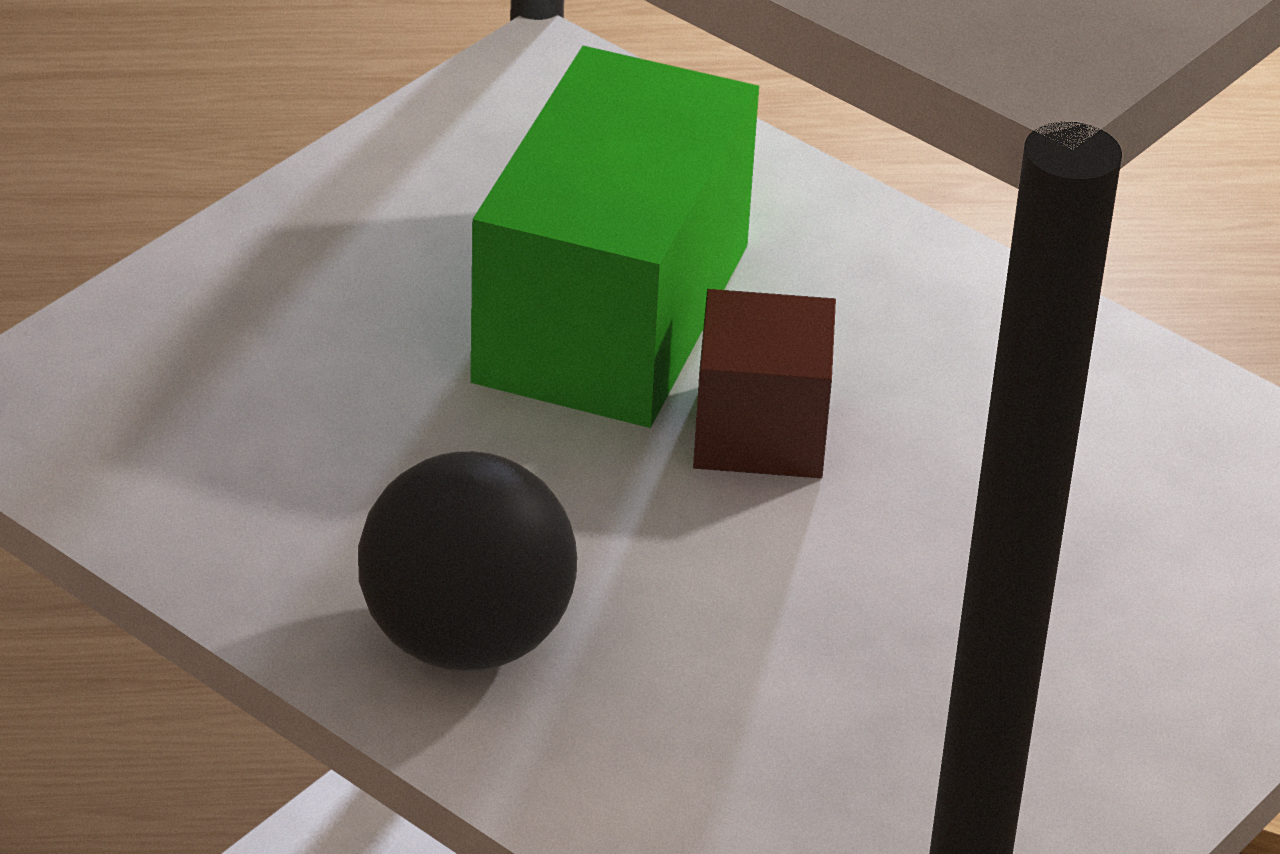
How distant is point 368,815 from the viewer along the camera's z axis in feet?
4.19

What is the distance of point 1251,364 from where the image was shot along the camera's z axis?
1514 mm

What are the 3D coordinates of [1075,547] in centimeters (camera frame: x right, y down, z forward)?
(11.9, 3.3, 98.3)

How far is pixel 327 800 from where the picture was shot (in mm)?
1282

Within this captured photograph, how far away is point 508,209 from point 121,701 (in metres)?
0.41

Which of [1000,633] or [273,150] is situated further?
[273,150]

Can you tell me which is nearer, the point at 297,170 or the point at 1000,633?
the point at 1000,633

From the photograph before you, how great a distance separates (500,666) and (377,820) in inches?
13.78

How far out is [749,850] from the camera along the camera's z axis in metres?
0.89

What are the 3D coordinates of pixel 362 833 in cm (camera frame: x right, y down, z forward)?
(-9.8, 14.4, 127.1)

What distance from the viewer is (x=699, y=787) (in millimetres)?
909

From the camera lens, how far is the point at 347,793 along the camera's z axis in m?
1.28

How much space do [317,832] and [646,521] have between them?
33.0 cm

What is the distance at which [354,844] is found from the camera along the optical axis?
126.6 cm

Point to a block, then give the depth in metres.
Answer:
(764,383), 0.980 metres

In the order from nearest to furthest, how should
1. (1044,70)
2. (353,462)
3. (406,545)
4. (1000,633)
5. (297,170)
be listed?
(1044,70)
(1000,633)
(406,545)
(353,462)
(297,170)

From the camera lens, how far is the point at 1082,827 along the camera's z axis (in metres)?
0.90

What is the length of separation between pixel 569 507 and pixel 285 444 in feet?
0.27
